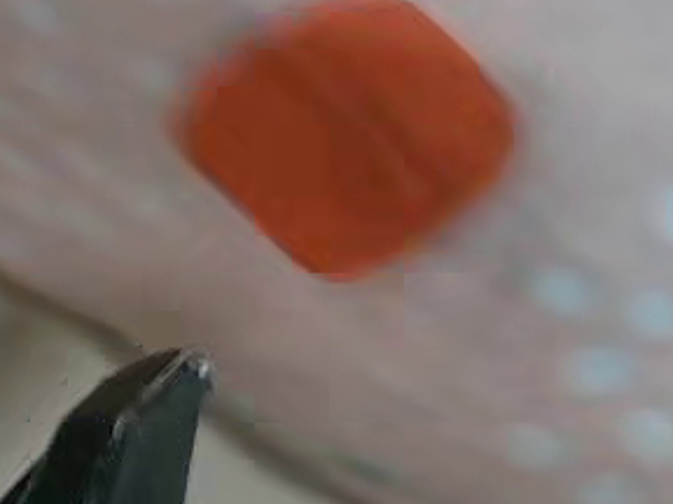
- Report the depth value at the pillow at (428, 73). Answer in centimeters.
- Estimated at 16.5 centimetres.
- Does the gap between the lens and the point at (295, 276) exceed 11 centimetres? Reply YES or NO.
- YES
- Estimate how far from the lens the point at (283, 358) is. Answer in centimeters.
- The camera is 20.5 centimetres from the point at (283, 358).
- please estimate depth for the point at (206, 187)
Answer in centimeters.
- The depth is 18.3 centimetres.
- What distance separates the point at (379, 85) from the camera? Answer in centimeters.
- 16.5 centimetres, roughly.
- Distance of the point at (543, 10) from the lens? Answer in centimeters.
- That's 16.5 centimetres.
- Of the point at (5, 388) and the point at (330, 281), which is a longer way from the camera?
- It would be the point at (5, 388).
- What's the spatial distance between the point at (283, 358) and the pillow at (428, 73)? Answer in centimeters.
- About 7.3 centimetres, straight-line.
